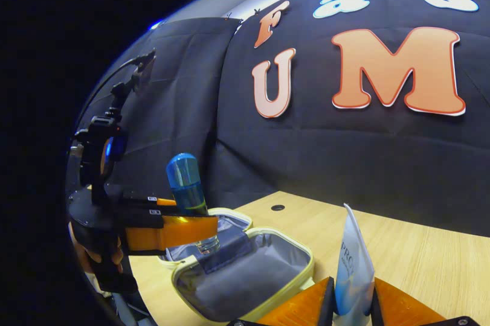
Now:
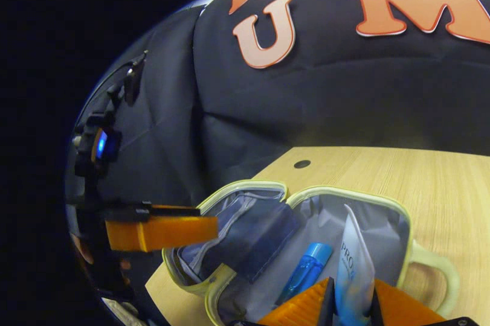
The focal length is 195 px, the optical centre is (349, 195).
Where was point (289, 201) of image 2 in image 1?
[247, 232]
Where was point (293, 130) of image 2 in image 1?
[280, 177]
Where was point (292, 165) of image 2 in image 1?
[270, 206]
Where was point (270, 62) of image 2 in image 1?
[271, 114]
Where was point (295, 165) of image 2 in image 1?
[272, 207]
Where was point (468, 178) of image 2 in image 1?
[402, 243]
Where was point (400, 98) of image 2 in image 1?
[360, 166]
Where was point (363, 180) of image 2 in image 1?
[313, 230]
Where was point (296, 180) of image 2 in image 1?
[265, 219]
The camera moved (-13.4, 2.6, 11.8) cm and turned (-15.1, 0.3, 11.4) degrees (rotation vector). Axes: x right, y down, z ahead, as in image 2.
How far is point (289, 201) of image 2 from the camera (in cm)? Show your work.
Same point in image 1: (247, 232)
Lens distortion: too large to triangulate
Depth by eye ≈ 31.8 cm
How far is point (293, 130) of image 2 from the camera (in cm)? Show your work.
Same point in image 1: (280, 177)
Lens distortion: too large to triangulate
Depth by eye ≈ 61.8 cm
